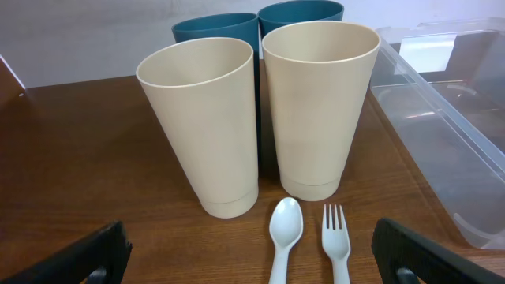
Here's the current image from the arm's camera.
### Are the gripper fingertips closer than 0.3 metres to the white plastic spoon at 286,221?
yes

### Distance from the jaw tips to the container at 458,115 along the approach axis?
12.2 centimetres

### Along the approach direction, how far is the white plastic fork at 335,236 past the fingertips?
11.0 centimetres

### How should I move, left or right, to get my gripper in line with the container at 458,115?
right

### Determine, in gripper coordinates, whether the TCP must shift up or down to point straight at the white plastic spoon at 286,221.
down

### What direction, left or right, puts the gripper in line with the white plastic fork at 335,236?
right

